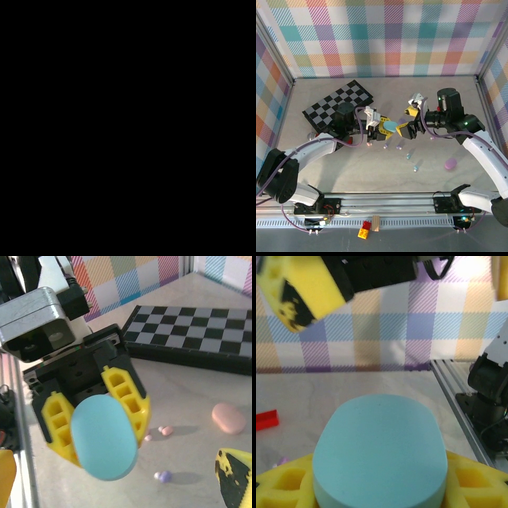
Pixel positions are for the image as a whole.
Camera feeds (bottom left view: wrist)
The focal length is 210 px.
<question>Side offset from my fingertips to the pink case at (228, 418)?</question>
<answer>The lateral offset of the pink case at (228, 418) from the gripper fingertips is 0.209 m right.</answer>
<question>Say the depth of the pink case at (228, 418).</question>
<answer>The camera sees the pink case at (228, 418) at a depth of 0.370 m.</answer>
